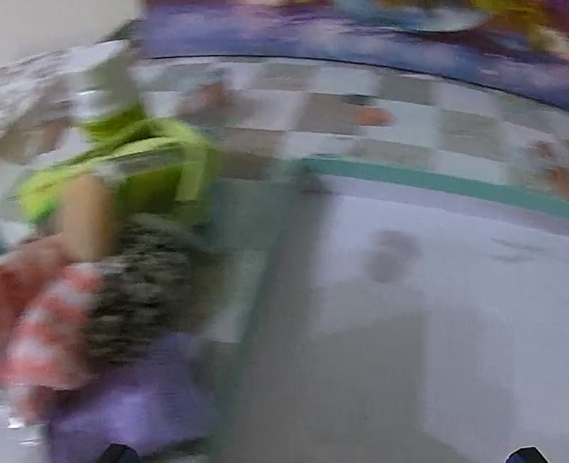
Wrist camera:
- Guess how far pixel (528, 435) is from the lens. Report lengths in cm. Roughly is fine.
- 18 centimeters
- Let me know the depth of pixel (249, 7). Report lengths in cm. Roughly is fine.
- 44 centimeters
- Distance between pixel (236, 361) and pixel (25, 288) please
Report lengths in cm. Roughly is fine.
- 12 centimeters
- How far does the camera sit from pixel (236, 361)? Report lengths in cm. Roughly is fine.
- 21 centimeters
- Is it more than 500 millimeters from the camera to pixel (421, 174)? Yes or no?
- no
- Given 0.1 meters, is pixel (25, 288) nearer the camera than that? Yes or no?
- no
